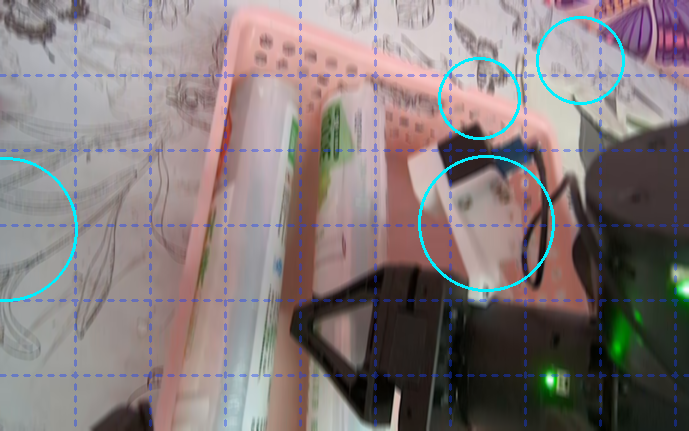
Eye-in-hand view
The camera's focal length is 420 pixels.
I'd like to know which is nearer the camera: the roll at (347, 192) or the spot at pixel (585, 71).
roll at (347, 192)
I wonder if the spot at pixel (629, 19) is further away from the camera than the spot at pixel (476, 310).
Yep
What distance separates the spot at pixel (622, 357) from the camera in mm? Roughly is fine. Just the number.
131
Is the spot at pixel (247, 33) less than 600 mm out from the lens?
Yep
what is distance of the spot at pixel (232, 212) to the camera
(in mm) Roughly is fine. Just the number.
236
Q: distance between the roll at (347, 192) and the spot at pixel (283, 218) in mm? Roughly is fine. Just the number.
41
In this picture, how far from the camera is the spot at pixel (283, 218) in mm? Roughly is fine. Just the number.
250
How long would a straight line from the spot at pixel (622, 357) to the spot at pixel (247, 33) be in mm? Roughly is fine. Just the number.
235
